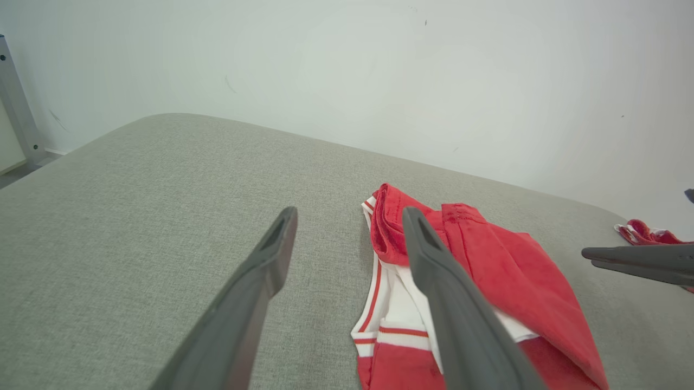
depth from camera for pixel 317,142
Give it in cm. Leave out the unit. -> 45.0
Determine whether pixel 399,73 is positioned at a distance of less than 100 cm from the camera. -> yes
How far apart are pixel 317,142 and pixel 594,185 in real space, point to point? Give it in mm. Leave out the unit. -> 789
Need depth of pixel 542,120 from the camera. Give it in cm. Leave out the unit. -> 61.9
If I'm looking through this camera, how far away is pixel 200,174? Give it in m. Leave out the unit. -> 0.300
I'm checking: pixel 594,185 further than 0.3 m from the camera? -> yes
